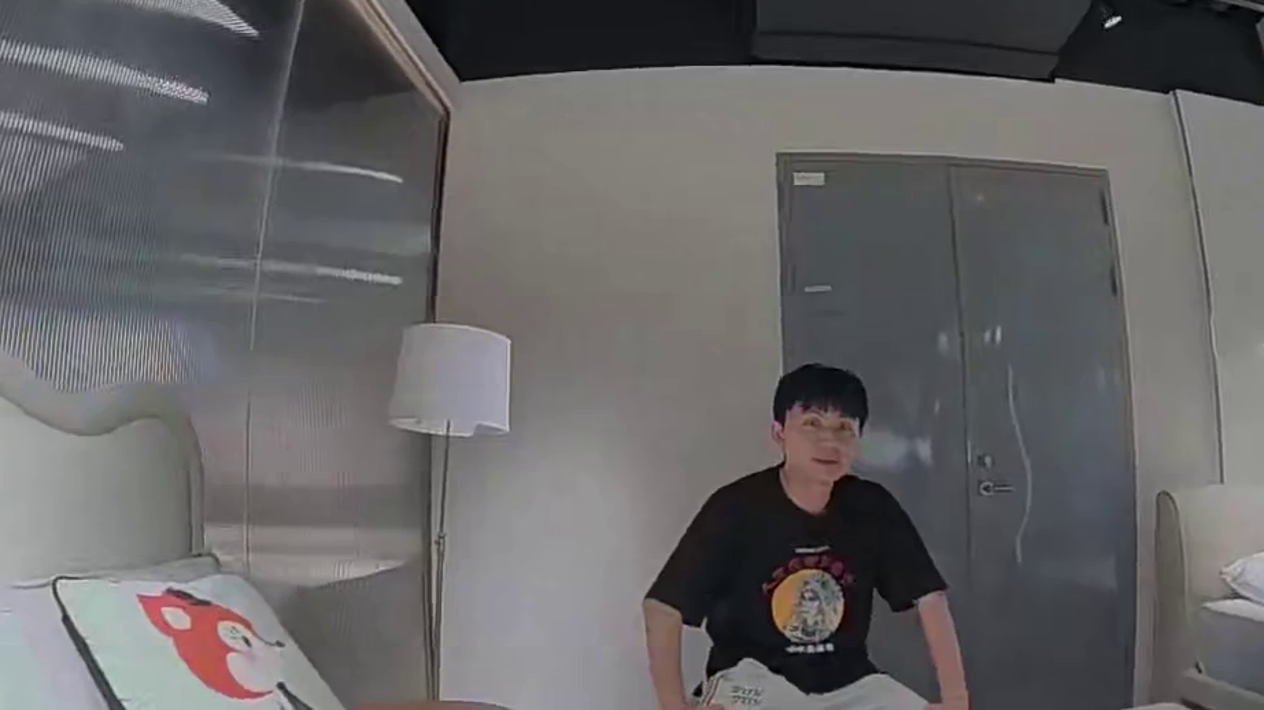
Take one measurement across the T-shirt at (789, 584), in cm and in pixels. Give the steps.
Actual size ≈ 55.8 cm
Opposite edges: (712, 675), (875, 484)
Apparent size = √((875 - 712)² + (675 - 484)²) = 251 px
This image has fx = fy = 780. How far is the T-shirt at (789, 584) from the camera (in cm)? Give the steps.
Distance from the camera = focal length × actual size / apparent size = 780 × 55.8 / 251 = 173.4 cm
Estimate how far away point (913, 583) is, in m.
1.692
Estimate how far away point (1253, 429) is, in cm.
289.7
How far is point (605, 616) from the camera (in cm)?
281.9
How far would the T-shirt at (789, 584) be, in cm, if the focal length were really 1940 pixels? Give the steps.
Distance from the camera = focal length × actual size / apparent size = 1940 × 55.8 / 251 = 431.3 cm
